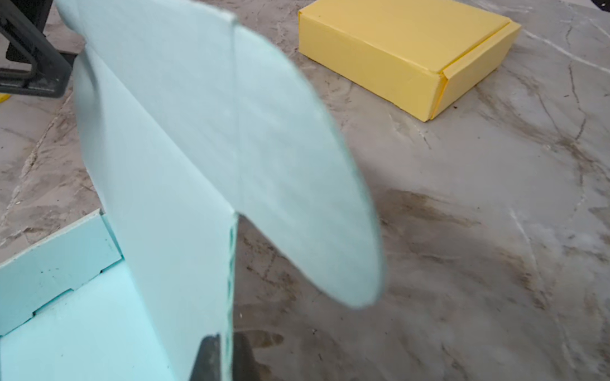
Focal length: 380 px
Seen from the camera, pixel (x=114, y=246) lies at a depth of 0.233 metres.
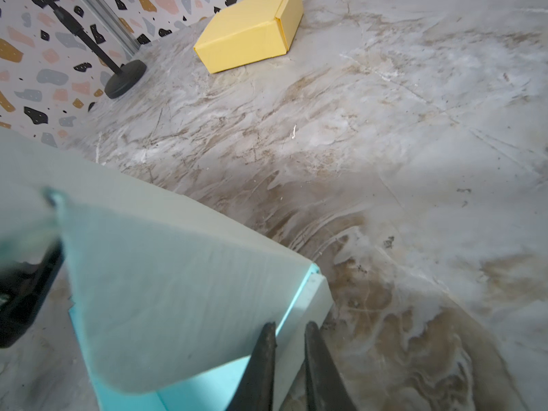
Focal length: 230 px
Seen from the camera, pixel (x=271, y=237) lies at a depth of 0.194 metres.
